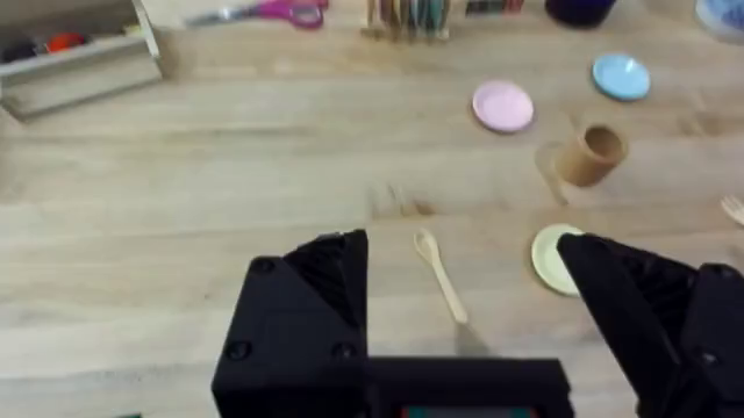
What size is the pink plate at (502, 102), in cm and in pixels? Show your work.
Actual span ≈ 7.9 cm
Edges: (473, 106), (533, 106)
Span in the image = 533 - 473 = 60 px
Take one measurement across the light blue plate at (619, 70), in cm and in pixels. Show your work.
Actual span ≈ 8.1 cm
Edges: (594, 63), (648, 90)
Span in the image = √((648 - 594)² + (90 - 63)²) = 60 px
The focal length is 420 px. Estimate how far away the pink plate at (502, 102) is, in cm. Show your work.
Distance from the camera = focal length × actual span / span in the image = 420 × 7.9 / 60 = 55.3 cm
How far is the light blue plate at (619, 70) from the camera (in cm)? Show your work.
Distance from the camera = focal length × actual span / span in the image = 420 × 8.1 / 60 = 56.7 cm
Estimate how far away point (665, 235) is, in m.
0.495
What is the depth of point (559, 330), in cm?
43.9
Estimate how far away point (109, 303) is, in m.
0.423
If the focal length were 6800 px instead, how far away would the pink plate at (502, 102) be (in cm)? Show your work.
Distance from the camera = focal length × actual span / span in the image = 6800 × 7.9 / 60 = 895.3 cm
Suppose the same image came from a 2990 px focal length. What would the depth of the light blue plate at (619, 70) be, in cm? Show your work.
Distance from the camera = focal length × actual span / span in the image = 2990 × 8.1 / 60 = 403.6 cm
